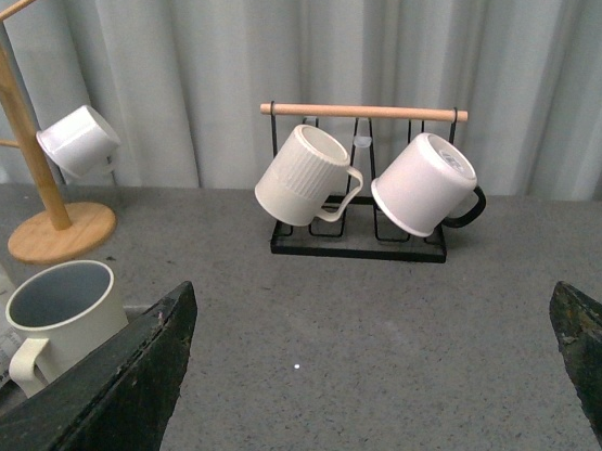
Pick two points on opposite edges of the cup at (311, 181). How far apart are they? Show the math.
Real size ≈ 11.9 cm
Opposite edges: (285, 222), (338, 142)
Apparent size = √((338 − 285)² + (222 − 142)²) = 96 px
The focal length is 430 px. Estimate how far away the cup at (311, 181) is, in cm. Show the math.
Distance from the camera = focal length × real size / apparent size = 430 × 11.9 / 96 = 53.3 cm
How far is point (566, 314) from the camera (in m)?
0.09
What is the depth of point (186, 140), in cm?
67.9
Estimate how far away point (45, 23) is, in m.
0.57
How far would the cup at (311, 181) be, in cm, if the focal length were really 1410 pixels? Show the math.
Distance from the camera = focal length × real size / apparent size = 1410 × 11.9 / 96 = 174.8 cm
